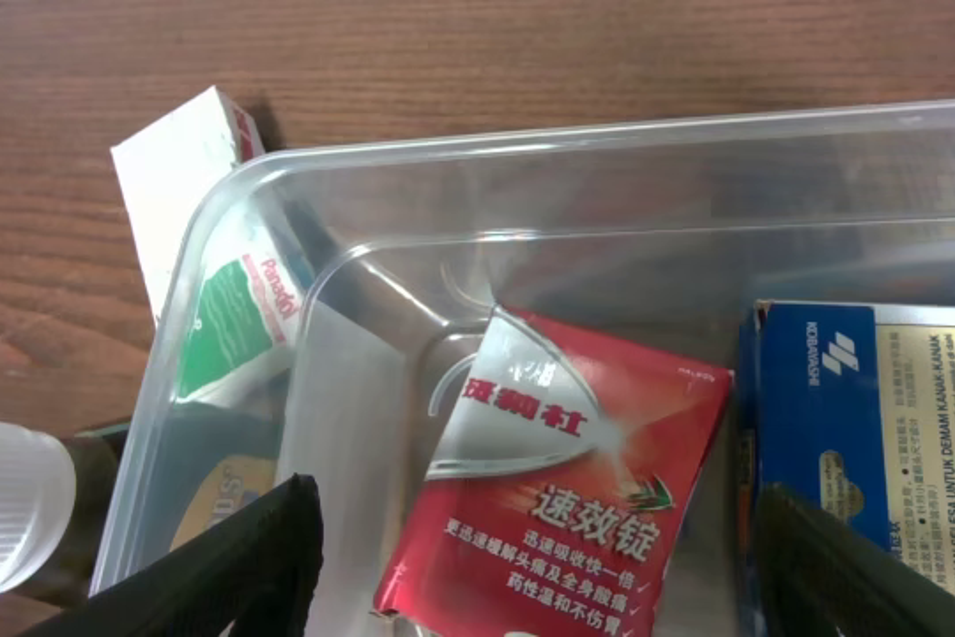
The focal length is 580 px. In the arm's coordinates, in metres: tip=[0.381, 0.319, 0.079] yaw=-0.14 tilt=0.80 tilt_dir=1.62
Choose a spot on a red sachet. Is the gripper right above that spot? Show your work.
Red sachet: at (557, 478)
Where the gripper would land: (570, 528)
Error right in the picture ~ -0.003 m
Error up in the picture ~ 0.012 m
Picture right, in the arm's axes = (cos(yaw), sin(yaw)) = (cos(-0.14), sin(-0.14)) = (0.990, -0.140)
Picture up, in the arm's axes = (-sin(yaw), cos(yaw)) = (0.140, 0.990)
Move = error right * picture right + error up * picture up = -0.003 * (0.990, -0.140) + 0.012 * (0.140, 0.990) = (-0.001, 0.012) m
Target = tip + move = (0.381, 0.319) + (-0.001, 0.012) = (0.380, 0.331) m
Length of the move = sqrt((-0.001)**2 + 0.012**2) = 0.012 m
Lined up (within 0.02 m)? 0.012 < 0.02, so yes
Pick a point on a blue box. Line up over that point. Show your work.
Blue box: at (915, 443)
Where the gripper would land: (570, 528)
Error right in the picture ~ 0.083 m
Error up in the picture ~ 0.020 m
Picture right, in the arm's axes = (cos(yaw), sin(yaw)) = (cos(-0.14), sin(-0.14)) = (0.990, -0.140)
Picture up, in the arm's axes = (-sin(yaw), cos(yaw)) = (0.140, 0.990)
Move = error right * picture right + error up * picture up = 0.083 * (0.990, -0.140) + 0.020 * (0.140, 0.990) = (0.085, 0.008) m
Target = tip + move = (0.381, 0.319) + (0.085, 0.008) = (0.466, 0.327) m
Length of the move = sqrt(0.085**2 + 0.008**2) = 0.085 m
Lined up before the move (within 0.02 m)? 0.085 >= 0.02, so no
